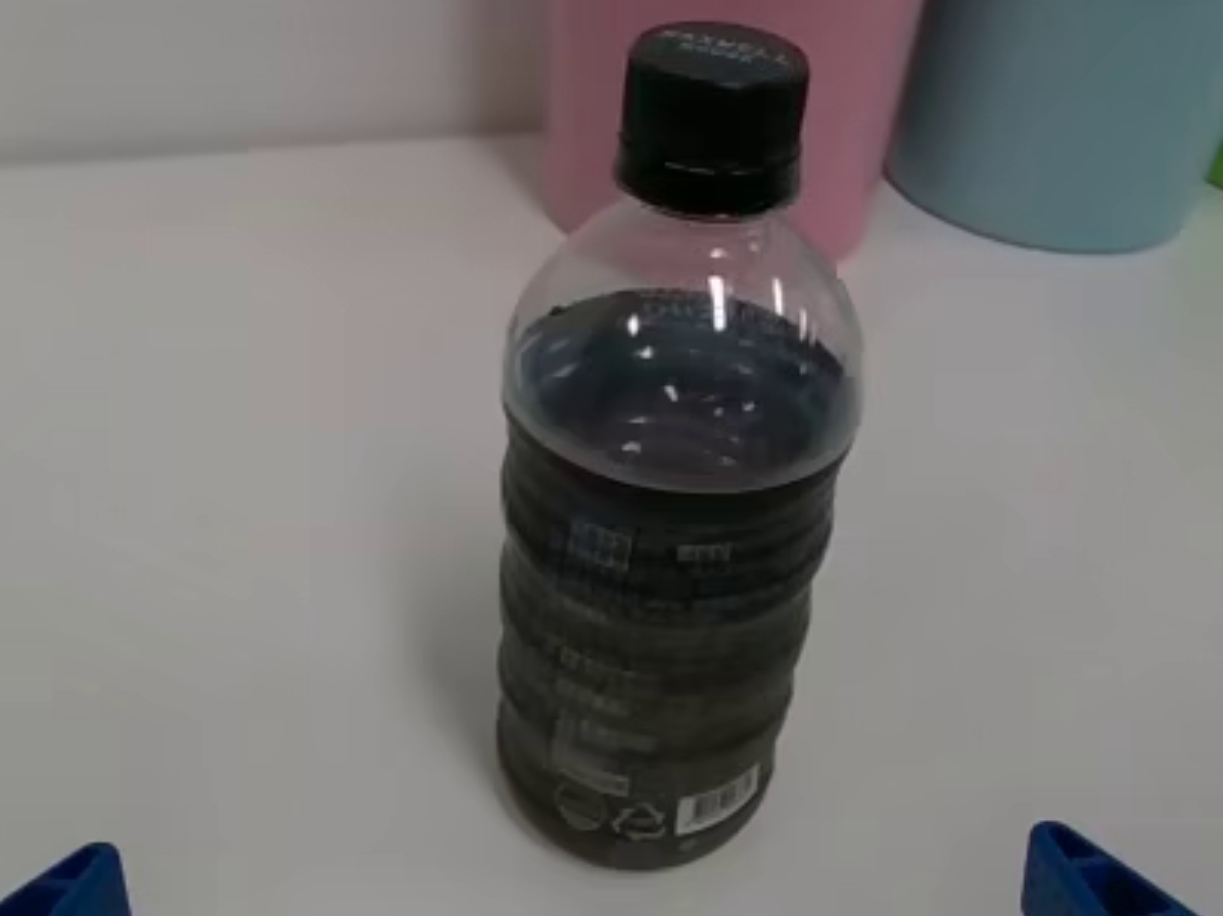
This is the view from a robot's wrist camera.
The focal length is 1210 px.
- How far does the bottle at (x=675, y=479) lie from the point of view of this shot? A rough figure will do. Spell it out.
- Twenty-one centimetres
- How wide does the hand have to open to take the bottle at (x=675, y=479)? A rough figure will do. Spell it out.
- Six centimetres
